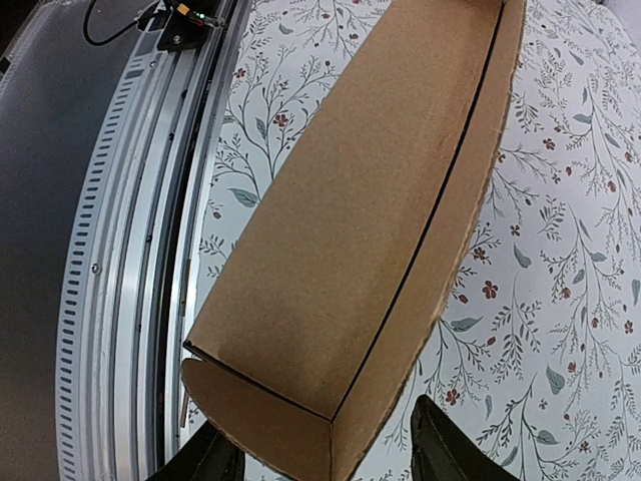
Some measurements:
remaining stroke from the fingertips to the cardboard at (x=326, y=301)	0.038 m
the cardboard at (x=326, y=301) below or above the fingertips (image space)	above
